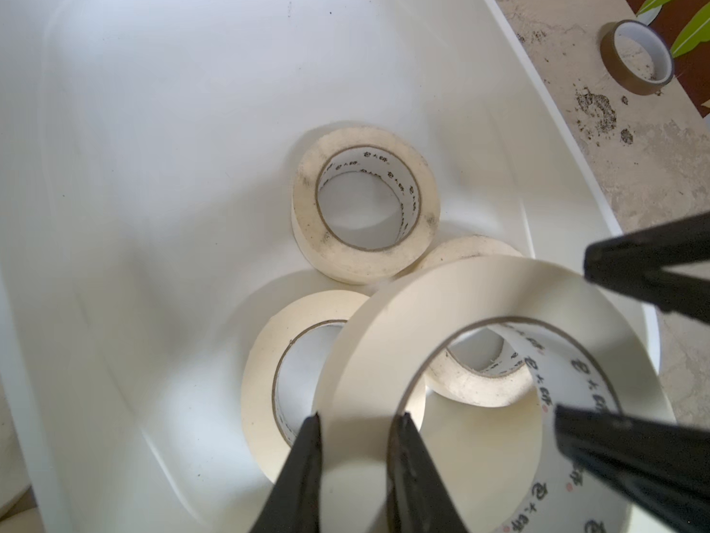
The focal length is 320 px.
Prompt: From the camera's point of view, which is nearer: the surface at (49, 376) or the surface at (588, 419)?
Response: surface at (588, 419)

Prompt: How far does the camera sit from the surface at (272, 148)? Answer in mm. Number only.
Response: 271

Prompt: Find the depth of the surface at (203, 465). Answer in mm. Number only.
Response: 212

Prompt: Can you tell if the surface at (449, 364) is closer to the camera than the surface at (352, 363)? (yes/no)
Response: No.

